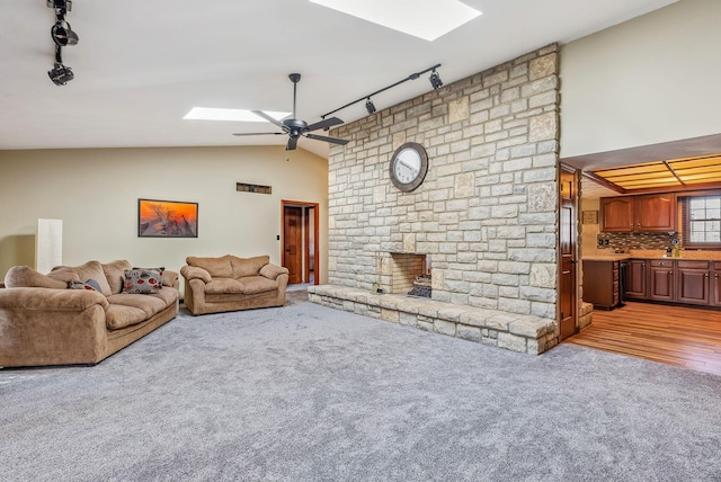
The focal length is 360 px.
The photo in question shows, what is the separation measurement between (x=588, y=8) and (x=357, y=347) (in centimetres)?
358

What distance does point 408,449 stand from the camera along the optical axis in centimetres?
183

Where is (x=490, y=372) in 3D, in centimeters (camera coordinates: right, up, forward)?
(106, -107, 292)

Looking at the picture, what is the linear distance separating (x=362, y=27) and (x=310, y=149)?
5218mm

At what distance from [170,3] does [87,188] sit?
4510 mm

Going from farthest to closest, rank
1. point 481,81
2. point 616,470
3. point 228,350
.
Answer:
point 481,81, point 228,350, point 616,470

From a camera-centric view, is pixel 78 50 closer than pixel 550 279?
Yes

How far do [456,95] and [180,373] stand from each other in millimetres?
4218

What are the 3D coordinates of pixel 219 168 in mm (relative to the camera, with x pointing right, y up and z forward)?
(-2679, 1377, 6812)

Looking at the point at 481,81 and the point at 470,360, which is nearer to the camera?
the point at 470,360

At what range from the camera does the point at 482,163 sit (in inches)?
165

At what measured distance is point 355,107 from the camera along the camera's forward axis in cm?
521

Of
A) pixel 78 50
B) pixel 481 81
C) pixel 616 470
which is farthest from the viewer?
pixel 481 81

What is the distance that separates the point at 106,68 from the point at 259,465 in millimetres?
3351

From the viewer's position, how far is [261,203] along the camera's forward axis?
7395 mm

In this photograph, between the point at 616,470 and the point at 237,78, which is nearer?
the point at 616,470

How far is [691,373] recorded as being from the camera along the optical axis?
2895mm

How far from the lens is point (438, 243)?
4672 millimetres

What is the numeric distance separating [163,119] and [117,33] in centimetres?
219

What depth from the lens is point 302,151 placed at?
317 inches

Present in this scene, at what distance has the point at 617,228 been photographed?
6871 millimetres

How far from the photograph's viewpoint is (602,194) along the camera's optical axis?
6902 millimetres

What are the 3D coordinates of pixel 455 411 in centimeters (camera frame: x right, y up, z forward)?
(59, -106, 224)
